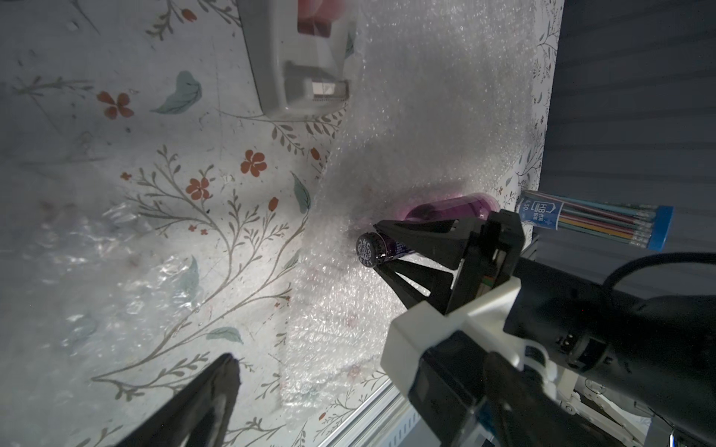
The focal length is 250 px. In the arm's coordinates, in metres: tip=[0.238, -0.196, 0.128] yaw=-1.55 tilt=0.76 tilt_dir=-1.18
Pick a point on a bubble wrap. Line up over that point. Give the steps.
Bubble wrap: pixel (407, 116)
Where the gripper would land: (252, 270)
Error right in the picture ≈ 0.163 m
Error up in the picture ≈ 0.114 m
Picture right, in the arm's axes = (cos(yaw), sin(yaw)) = (cos(-1.55), sin(-1.55)) = (0.021, -1.000)
Picture up, in the arm's axes = (-sin(yaw), cos(yaw)) = (1.000, 0.021)
Move = error right * picture right + error up * picture up = 0.163 * (0.021, -1.000) + 0.114 * (1.000, 0.021) = (0.117, -0.161) m
Target = tip + move = (0.238, -0.196) + (0.117, -0.161) = (0.355, -0.357) m
Distance to move = sqrt(0.117^2 + (-0.161)^2) = 0.199 m
Lined up before moving (within 0.02 m)? 0.199 >= 0.02, so no
